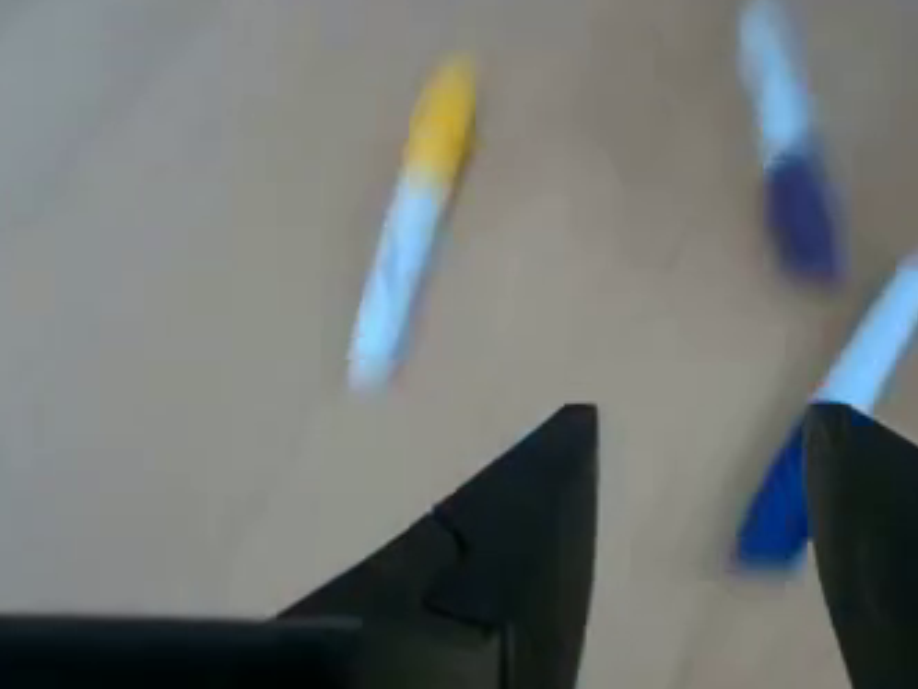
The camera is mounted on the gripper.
What's the horizontal offset of the yellow cap from the tool tip in this view?
My estimate is 49 mm left.
wrist cam: the yellow cap above or below the jaws' center line, how far
Looks like 19 mm up.
how far forward must the claw go to be level with the yellow cap
It's 129 mm.
